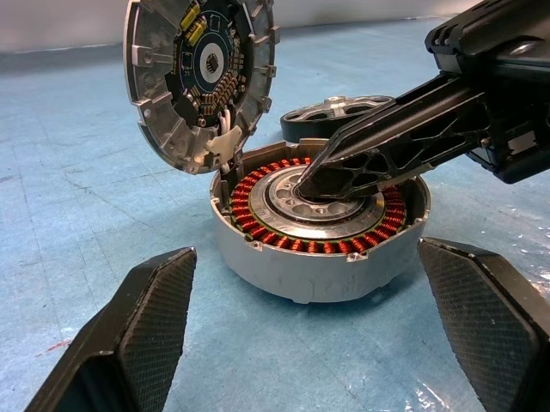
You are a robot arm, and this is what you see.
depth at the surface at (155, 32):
11 centimetres
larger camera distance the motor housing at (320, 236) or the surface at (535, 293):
the motor housing at (320, 236)
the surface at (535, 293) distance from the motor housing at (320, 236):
8 centimetres
